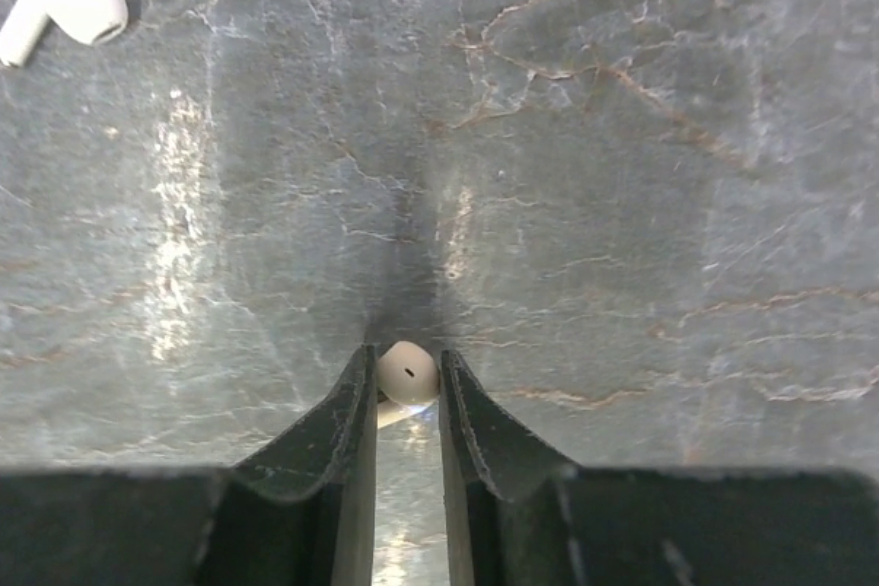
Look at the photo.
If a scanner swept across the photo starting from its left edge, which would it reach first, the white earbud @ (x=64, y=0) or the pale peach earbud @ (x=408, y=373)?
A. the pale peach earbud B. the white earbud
B. the white earbud
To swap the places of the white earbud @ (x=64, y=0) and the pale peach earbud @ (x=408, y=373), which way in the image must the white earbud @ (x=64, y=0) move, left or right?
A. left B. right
B. right
